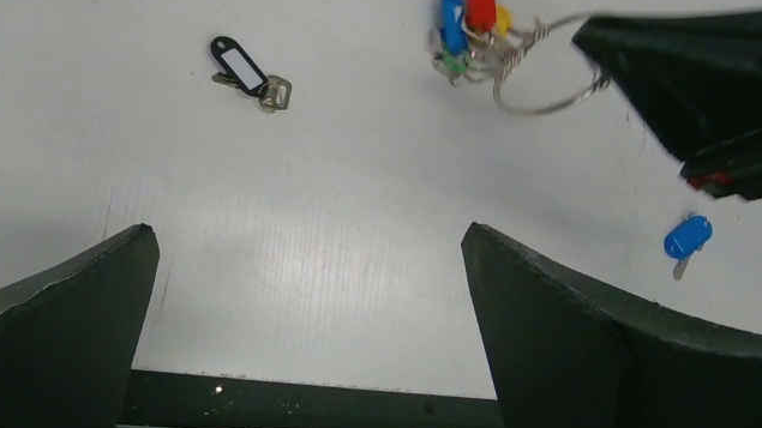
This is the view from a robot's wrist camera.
The gap between the jaw tips and the black-headed key at (243, 71) is about 0.215 m.
I need to move sideways to line up with the blue-capped key at (688, 239), and the move is 0.305 m to the right.
Moving straight along its axis, the tool tip reaches the level of the blue-capped key at (688, 239) after 0.150 m.
